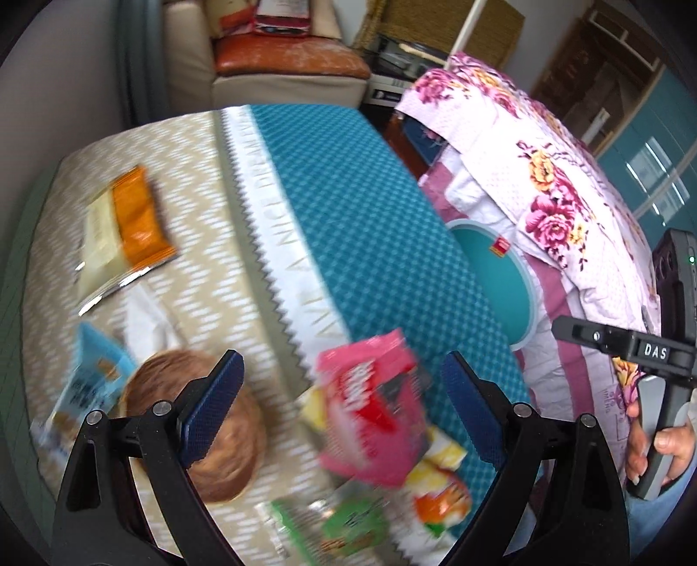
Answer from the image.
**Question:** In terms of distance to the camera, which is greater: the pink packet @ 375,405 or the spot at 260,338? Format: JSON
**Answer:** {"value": "spot at 260,338"}

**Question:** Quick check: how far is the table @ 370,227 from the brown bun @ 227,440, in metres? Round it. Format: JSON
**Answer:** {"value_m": 0.24}

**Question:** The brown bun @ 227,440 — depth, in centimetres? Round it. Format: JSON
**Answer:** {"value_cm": 15}

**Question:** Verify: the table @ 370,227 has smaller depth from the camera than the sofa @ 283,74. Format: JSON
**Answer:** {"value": true}

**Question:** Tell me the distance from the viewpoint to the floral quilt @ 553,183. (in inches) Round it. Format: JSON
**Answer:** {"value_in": 15}

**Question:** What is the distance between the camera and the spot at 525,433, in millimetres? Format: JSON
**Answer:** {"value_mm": 54}

